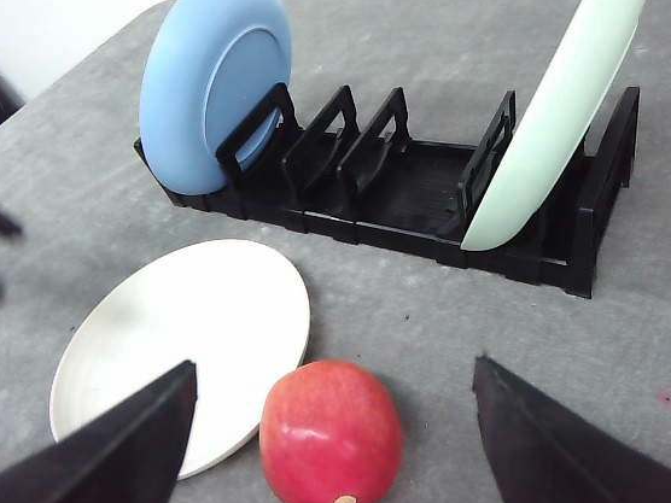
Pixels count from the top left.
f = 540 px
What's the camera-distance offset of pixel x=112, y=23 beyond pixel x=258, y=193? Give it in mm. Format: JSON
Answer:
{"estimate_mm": 599}
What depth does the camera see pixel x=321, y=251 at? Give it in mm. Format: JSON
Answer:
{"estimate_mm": 447}
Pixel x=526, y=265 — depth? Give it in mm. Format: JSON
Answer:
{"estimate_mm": 356}
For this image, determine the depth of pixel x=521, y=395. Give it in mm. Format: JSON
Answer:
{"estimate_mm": 105}
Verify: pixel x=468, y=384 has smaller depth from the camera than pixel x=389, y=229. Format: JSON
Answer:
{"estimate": true}
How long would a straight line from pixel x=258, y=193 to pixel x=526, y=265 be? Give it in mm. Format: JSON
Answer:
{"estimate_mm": 242}
